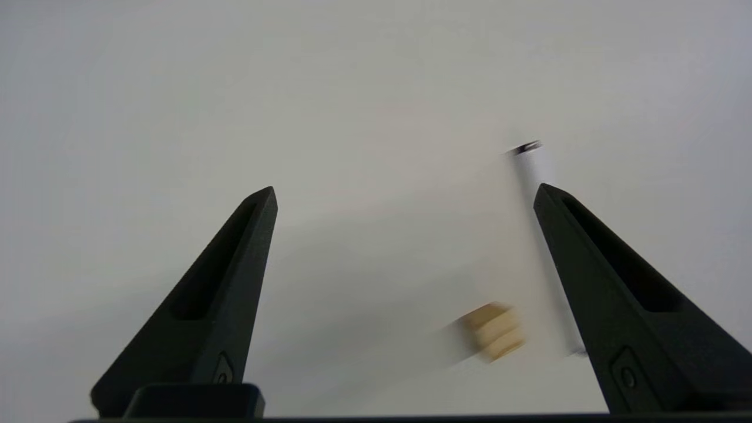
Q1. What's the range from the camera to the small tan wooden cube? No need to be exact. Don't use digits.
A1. Nine inches.

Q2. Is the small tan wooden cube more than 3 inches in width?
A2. No.

